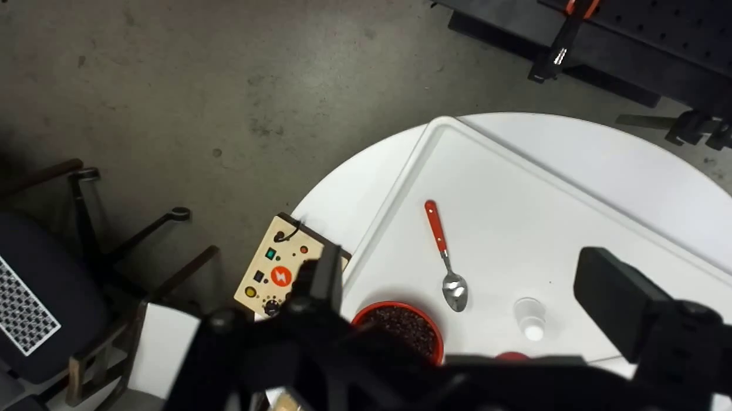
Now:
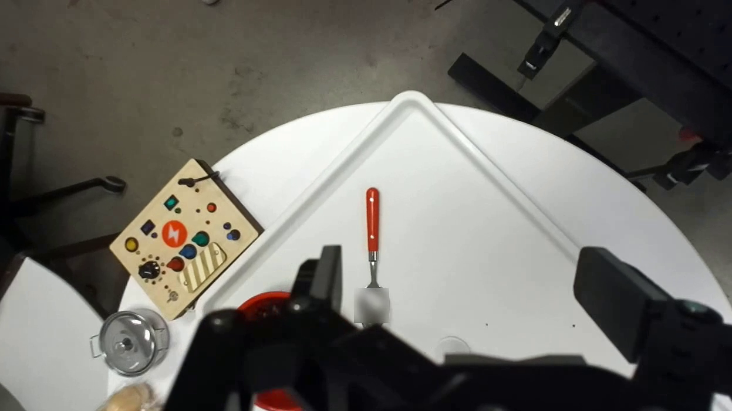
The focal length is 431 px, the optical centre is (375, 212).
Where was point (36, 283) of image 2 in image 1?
[163, 321]
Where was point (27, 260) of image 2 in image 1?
[149, 305]
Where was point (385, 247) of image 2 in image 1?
[452, 244]
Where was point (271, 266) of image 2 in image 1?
[363, 281]
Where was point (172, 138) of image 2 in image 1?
[214, 159]
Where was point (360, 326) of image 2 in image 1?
[449, 307]
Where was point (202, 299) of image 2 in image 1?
hidden
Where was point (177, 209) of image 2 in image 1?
[277, 257]
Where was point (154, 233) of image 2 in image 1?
[265, 279]
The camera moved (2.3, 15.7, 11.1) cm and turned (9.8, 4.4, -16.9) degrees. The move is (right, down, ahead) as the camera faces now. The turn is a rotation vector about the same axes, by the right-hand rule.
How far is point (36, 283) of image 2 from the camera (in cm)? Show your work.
Same point in image 1: (163, 321)
Lens distortion: small
With the camera's turn undone = (163, 321) rotated by (-9.8, -4.4, 16.9) degrees = (72, 330)
Disparity in y = 330 - 283 = 47 px
Pixels from centre = 330 - 212 = 118 px
Depth = (focal length * move down - pixels from centre * move ahead) / disparity = (431 * 15.7 - 118 * 11.1) / 47 = (6766.7 - 1309.8) / 47 = 5456.9 / 47 = 116.1 cm
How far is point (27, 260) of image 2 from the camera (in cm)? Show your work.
Same point in image 1: (149, 305)
Lens distortion: small
With the camera's turn undone = (149, 305) rotated by (-9.8, -4.4, 16.9) degrees = (64, 308)
Disparity in y = 308 - 260 = 48 px
Pixels from centre = 308 - 212 = 96 px
Depth = (focal length * move down - pixels from centre * move ahead) / disparity = (431 * 15.7 - 96 * 11.1) / 48 = (6766.7 - 1065.6) / 48 = 5701.1 / 48 = 118.8 cm
